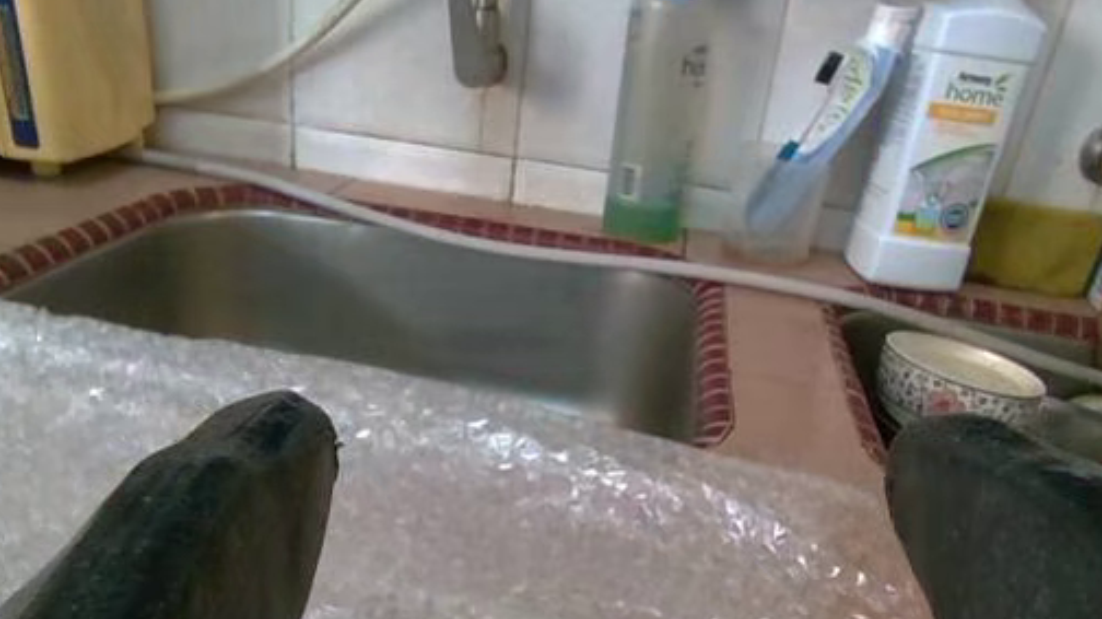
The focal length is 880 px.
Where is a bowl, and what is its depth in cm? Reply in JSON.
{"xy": [928, 375], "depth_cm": 54.1}
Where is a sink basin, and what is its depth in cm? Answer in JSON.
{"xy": [593, 342], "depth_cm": 66.9}
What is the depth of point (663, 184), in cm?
65.9
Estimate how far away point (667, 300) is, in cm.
61.8
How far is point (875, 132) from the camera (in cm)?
63.2
